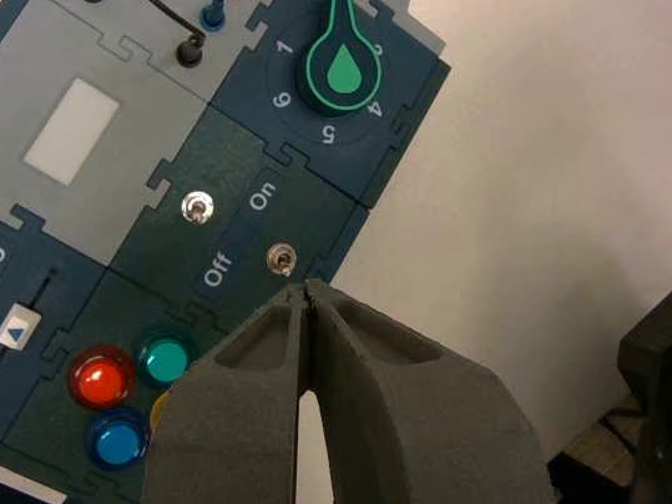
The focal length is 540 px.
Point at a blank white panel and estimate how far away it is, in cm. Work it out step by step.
Pixel: (71, 131)
Edges: (45, 172), (99, 89)
Span in pixels = √((99 − 45)² + (172 − 89)²) = 99 px
Real span ≈ 4.8 cm
Distance = focal length × real span / span in pixels = 540 × 4.8 / 99 = 26.2 cm
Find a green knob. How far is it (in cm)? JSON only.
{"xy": [342, 67], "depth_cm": 27.7}
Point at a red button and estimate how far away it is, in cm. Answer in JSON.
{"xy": [102, 379], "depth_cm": 26.2}
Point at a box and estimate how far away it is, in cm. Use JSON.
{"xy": [117, 70], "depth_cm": 27.0}
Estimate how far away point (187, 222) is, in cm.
28.1
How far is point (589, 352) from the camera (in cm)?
45.6
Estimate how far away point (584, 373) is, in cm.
45.6
